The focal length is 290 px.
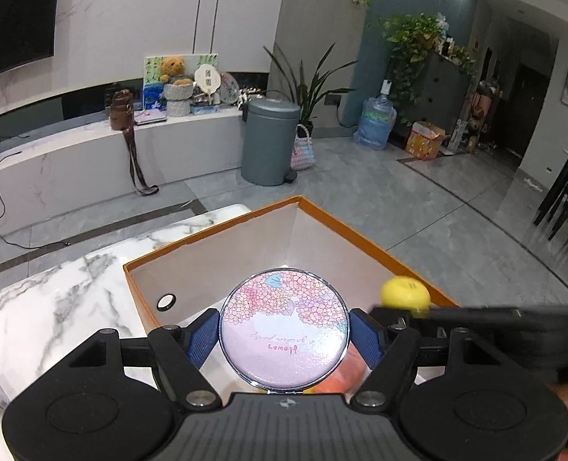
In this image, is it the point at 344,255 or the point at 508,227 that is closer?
the point at 344,255

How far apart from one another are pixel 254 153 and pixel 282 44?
0.76 m

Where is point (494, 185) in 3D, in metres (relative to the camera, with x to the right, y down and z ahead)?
(2.041, -0.467, 2.254)

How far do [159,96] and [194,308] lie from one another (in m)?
1.29

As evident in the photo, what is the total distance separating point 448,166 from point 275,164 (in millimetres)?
1859

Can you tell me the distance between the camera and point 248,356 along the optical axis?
0.12 meters

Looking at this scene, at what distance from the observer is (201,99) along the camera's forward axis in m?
1.28

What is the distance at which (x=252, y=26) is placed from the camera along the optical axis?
128.9cm

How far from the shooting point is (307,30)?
1.49 meters

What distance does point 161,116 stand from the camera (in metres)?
1.17

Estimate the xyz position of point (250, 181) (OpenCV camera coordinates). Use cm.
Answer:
(-16.4, -24.5, 142.1)

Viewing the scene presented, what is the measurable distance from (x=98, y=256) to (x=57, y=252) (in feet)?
2.49

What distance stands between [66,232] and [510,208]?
2963 mm

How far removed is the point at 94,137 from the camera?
3.153 feet

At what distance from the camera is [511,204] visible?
1983 mm

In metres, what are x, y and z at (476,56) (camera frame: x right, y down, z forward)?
(2.676, -2.496, 2.835)

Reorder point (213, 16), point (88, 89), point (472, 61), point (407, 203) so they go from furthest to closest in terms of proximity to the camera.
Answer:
point (472, 61) → point (407, 203) → point (213, 16) → point (88, 89)

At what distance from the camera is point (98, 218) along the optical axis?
3.379 feet

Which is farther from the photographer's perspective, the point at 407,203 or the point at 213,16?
the point at 407,203

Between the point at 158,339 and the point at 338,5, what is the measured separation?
2098 mm

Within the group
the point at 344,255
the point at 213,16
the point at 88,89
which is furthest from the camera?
the point at 213,16

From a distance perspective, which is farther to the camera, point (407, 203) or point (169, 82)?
point (407, 203)

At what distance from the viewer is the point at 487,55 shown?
9.959 feet
